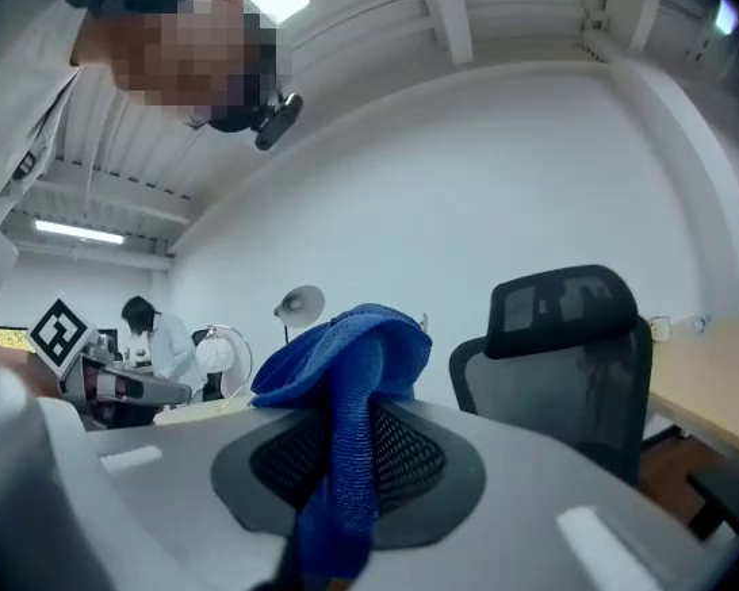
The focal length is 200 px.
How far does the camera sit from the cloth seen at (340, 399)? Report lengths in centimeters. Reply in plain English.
It's 9.4 cm away.
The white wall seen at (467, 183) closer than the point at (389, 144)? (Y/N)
Y
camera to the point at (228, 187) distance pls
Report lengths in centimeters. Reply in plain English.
Approximately 176.9 cm.
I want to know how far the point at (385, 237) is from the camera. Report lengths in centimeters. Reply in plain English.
109.8 cm or so.
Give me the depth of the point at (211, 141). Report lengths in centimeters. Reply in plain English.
The depth is 127.4 cm.
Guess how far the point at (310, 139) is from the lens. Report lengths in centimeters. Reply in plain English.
133.0 cm or so.
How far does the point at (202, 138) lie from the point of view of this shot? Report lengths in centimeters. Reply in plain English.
The point at (202, 138) sits about 120.8 cm away.
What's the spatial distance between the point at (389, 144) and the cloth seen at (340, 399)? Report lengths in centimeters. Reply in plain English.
Straight line: 142.3 cm.
